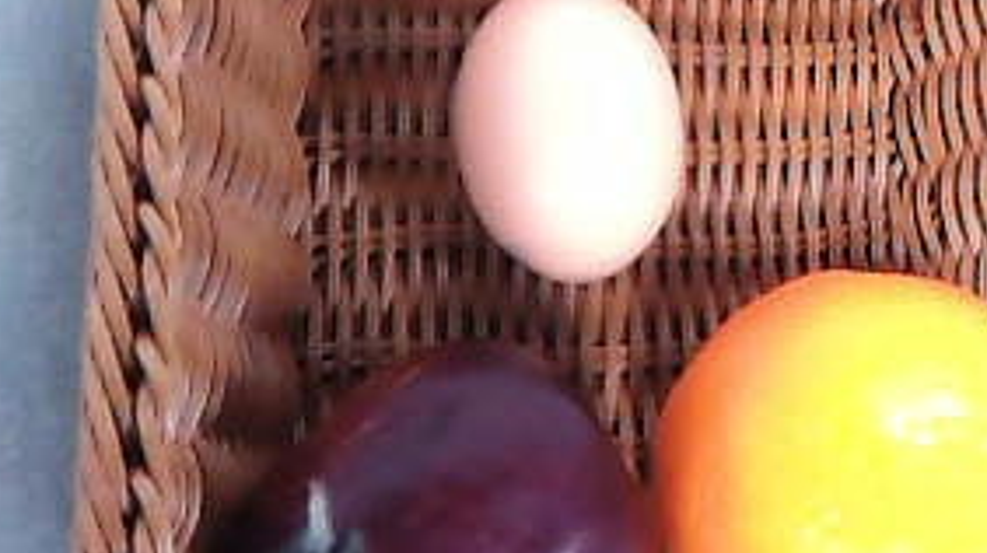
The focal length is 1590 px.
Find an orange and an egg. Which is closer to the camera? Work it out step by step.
Orange: pixel (869, 456), depth ≈ 26.4 cm
Egg: pixel (568, 103), depth ≈ 29.4 cm
Compare the depths: 26.4 < 29.4
Closer to the camera: orange
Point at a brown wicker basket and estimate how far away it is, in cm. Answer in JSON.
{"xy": [925, 96], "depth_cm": 35.2}
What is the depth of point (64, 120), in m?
0.316
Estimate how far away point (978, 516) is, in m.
0.265
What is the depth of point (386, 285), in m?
0.314
